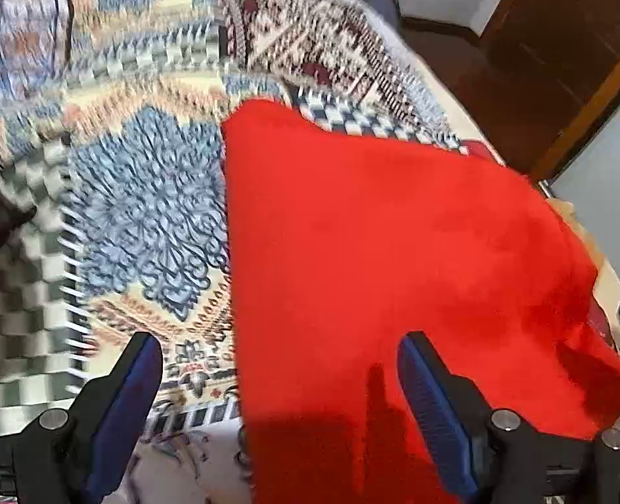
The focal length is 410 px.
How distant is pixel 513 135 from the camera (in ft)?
4.748

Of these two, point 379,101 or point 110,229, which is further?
point 379,101

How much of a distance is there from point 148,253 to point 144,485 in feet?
0.428

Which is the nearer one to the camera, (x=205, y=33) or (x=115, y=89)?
(x=115, y=89)

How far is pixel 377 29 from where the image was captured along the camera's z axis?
49.9 cm

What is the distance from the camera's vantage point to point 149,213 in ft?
0.753

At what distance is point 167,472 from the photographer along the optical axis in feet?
0.549

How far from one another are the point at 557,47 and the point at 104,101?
197.2 cm

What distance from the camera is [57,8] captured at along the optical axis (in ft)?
1.086

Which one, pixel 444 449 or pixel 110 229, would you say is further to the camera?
pixel 110 229

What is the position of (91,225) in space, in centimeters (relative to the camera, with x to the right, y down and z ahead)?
(-13.1, -1.5, 21.7)

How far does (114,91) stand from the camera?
25.9cm

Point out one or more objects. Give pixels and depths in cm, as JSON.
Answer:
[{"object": "quilt", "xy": [147, 179], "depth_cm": 23.7}]

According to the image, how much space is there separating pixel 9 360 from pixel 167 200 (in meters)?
0.138

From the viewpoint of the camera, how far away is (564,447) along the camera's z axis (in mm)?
67

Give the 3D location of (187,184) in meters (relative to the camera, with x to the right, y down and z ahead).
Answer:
(-0.077, -0.042, 0.244)

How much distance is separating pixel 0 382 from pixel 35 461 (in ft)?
0.545

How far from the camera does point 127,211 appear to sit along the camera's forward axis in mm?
226
